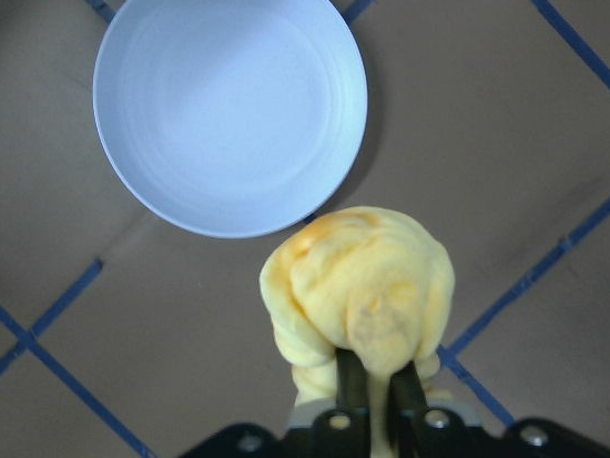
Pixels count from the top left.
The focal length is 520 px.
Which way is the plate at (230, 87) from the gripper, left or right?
left
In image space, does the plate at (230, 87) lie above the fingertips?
yes
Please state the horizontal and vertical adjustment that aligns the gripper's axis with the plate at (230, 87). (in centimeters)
left: 9.3 / up: 11.1
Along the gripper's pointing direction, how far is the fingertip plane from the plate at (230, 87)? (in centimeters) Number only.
24.8
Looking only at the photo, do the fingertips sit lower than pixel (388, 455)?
no
